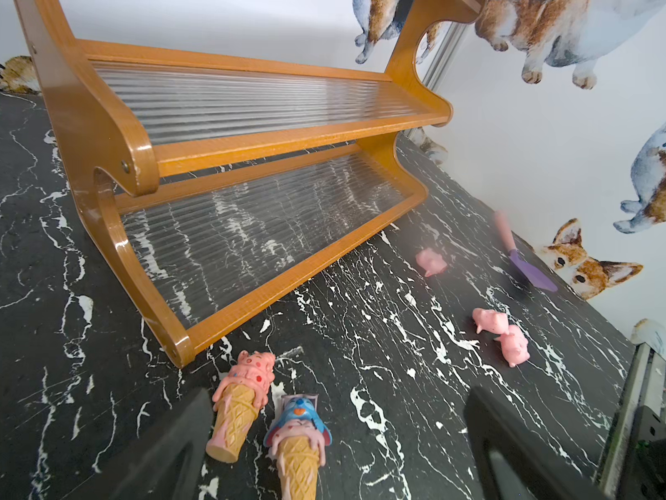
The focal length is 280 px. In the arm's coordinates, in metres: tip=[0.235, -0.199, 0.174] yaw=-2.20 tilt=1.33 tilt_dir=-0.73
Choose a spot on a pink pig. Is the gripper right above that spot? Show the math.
Pink pig: pixel (513, 342)
Where the gripper would land: (252, 495)
Gap right in the picture: about 0.303 m
Gap up in the picture: about 0.156 m
Picture right, in the arm's axes = (cos(yaw), sin(yaw)) = (cos(-2.20), sin(-2.20)) = (-0.589, -0.808)
Picture up, in the arm's axes = (-sin(yaw), cos(yaw)) = (0.808, -0.589)
Move = gap right * picture right + gap up * picture up = 0.303 * (-0.589, -0.808) + 0.156 * (0.808, -0.589) = (-0.052, -0.337) m
Target = tip + move = (0.235, -0.199) + (-0.052, -0.337) = (0.183, -0.536) m
Distance to move = sqrt((-0.052)^2 + (-0.337)^2) = 0.341 m
Lined up (within 0.02 m)? 0.341 >= 0.02, so no
